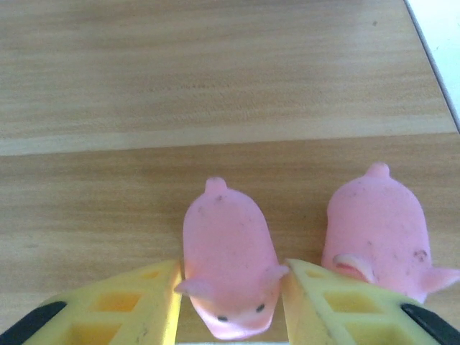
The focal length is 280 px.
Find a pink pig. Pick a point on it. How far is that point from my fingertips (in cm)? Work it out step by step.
Where the fingertips would meet: pixel (232, 273), depth: about 9.4 cm
Pink pig: pixel (233, 271), depth: about 8.0 cm
Forward = object depth - fingertip depth = 8.0 - 9.4 = -1.4 cm
Right of the fingertips: about 0.0 cm
Down from the fingertips: about -0.6 cm
Distance = sqrt(forward^2 + right^2 + down^2) = sqrt((-1.4)^2 + 0.0^2 + (-0.6)^2) = 1.5 cm
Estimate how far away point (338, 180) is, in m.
0.12
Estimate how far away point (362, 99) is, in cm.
13.0
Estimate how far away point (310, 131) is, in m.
0.12
